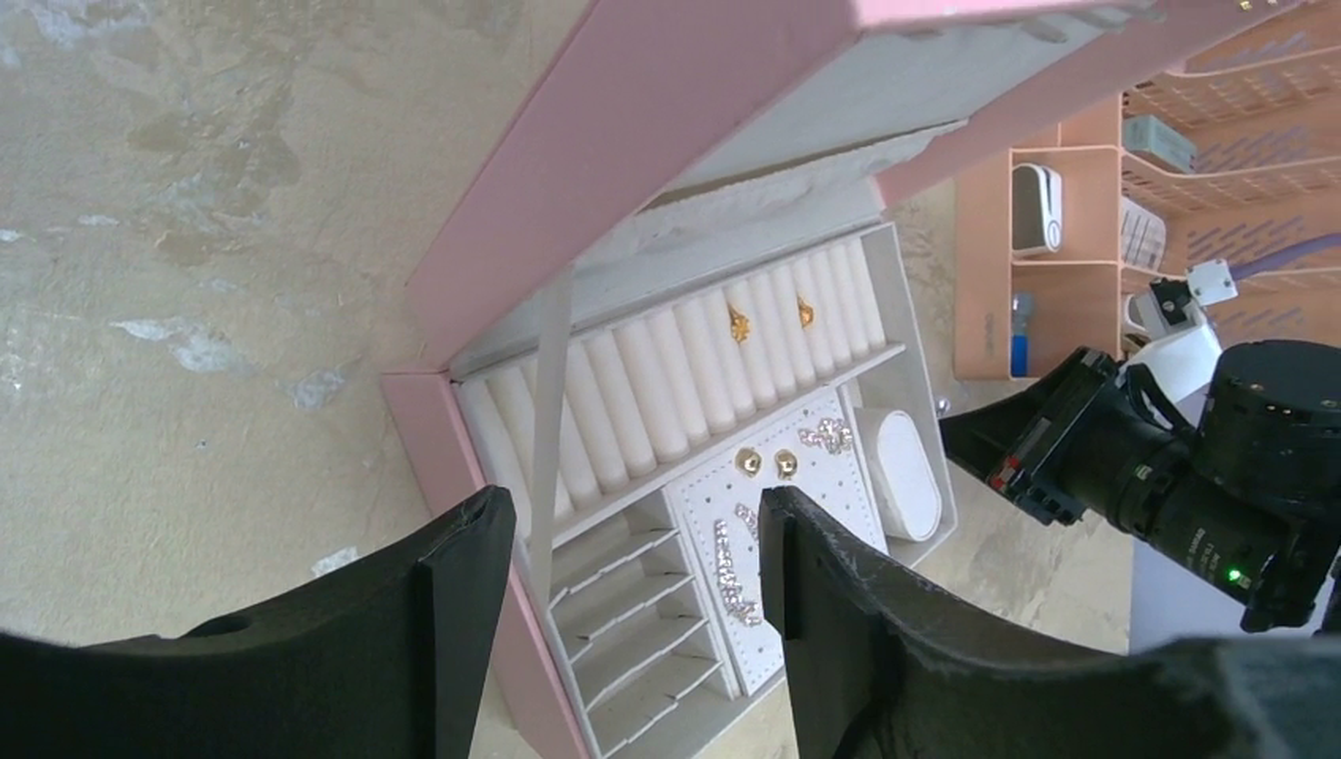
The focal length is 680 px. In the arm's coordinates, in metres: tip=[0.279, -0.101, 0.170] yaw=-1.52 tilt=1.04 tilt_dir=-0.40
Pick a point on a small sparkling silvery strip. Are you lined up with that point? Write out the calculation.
Small sparkling silvery strip: at (742, 609)
Going straight down, the gripper lands at: (492, 474)
Error right in the picture ≈ 0.104 m
Error up in the picture ≈ -0.057 m
Picture right, in the arm's axes = (cos(yaw), sin(yaw)) = (cos(-1.52), sin(-1.52)) = (0.051, -0.999)
Picture up, in the arm's axes = (-sin(yaw), cos(yaw)) = (0.999, 0.051)
Move = error right · picture right + error up · picture up = 0.104 · (0.051, -0.999) + (-0.057) · (0.999, 0.051) = (-0.052, -0.107) m
New position = tip + move = (0.279, -0.101) + (-0.052, -0.107) = (0.227, -0.208) m
Distance to move = √((-0.052)² + (-0.107)²) = 0.119 m
Lined up (within 0.02 m)? 0.119 ≥ 0.02, so no
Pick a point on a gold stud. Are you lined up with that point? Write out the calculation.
Gold stud: at (747, 457)
Going straight down, the gripper lands at: (492, 474)
Error right in the picture ≈ 0.107 m
Error up in the picture ≈ 0.004 m
Picture right, in the arm's axes = (cos(yaw), sin(yaw)) = (cos(-1.52), sin(-1.52)) = (0.051, -0.999)
Picture up, in the arm's axes = (-sin(yaw), cos(yaw)) = (0.999, 0.051)
Move = error right · picture right + error up · picture up = 0.107 · (0.051, -0.999) + 0.004 · (0.999, 0.051) = (0.009, -0.107) m
New position = tip + move = (0.279, -0.101) + (0.009, -0.107) = (0.288, -0.208) m
Distance to move = √(0.009² + (-0.107)²) = 0.107 m
Lined up (within 0.02 m)? 0.107 ≥ 0.02, so no
